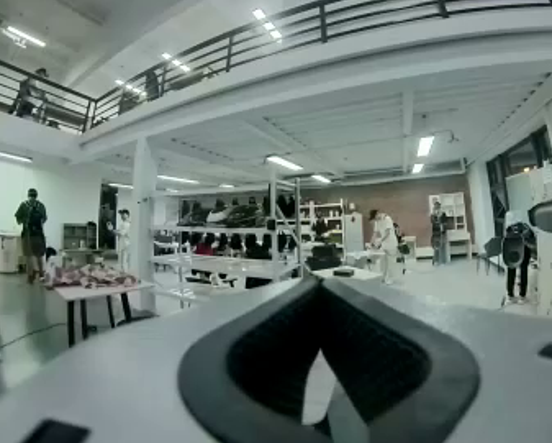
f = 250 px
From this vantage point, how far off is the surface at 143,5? 3.62 meters
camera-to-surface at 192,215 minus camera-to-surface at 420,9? 1.43 meters
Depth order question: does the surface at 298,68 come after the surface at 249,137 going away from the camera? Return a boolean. False
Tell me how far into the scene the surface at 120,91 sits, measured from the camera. 4.50 meters
